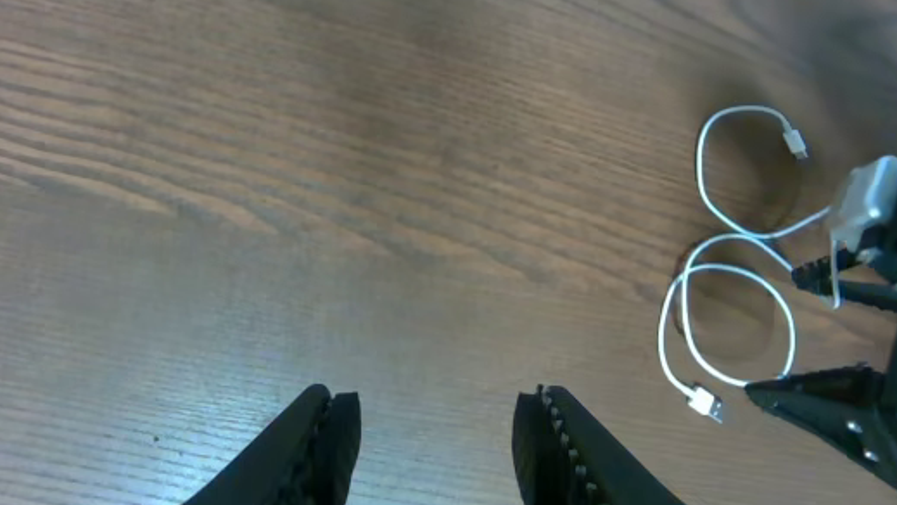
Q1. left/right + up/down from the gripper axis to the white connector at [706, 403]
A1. 18.8cm right / 21.3cm down.

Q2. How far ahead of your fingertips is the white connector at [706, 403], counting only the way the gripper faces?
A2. About 22.3cm.

